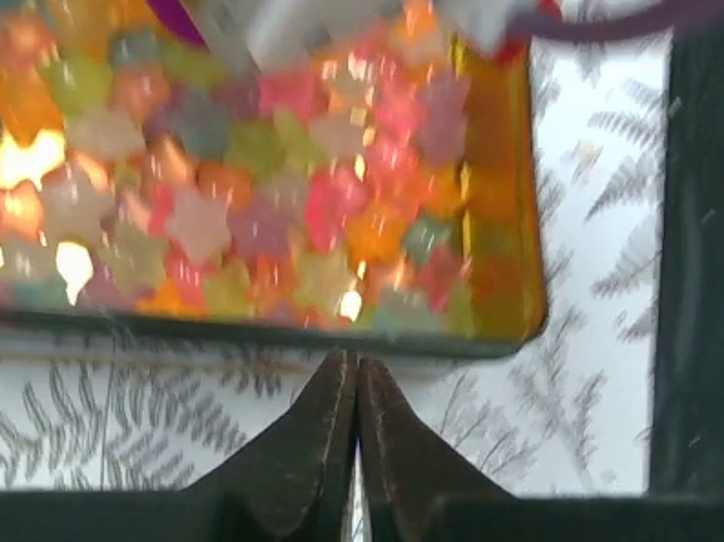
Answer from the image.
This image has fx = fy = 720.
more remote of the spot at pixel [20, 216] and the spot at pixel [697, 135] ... the spot at pixel [697, 135]
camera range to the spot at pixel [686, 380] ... 26.8 centimetres
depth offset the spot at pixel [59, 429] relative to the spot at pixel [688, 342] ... -8.0 centimetres
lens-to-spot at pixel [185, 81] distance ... 22.3 centimetres
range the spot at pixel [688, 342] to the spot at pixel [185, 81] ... 20.7 centimetres
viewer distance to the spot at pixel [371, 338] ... 17.5 centimetres
